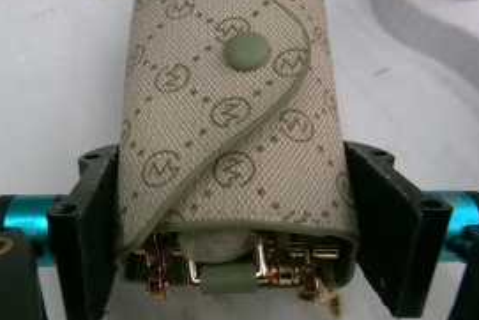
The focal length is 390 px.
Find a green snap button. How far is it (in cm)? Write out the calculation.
Position in the image: (246, 50)
Edge pixels: (227, 61), (268, 40)
Size in pixels = sqrt((268 - 227)^2 + (61 - 40)^2) = 46 px
Physical size: about 1.1 cm
Depth = focal length * physical size / size in pixels = 390 * 1.1 / 46 = 9.3 cm
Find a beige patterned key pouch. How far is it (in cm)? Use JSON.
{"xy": [228, 114], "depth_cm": 8.6}
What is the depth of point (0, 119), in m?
0.137
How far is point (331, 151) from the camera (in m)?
0.087
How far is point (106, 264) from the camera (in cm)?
8.6
